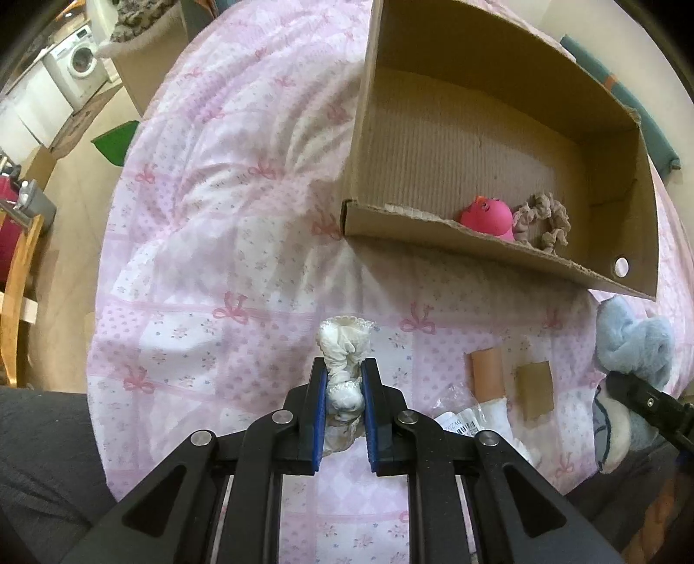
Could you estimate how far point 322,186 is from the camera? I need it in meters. 0.19 meters
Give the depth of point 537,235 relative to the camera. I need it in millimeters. 192 millimeters
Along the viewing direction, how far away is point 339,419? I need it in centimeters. 10 centimeters
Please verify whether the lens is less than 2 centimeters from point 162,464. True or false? False
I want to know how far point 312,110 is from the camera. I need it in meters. 0.21 meters
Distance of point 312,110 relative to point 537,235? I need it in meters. 0.24 meters
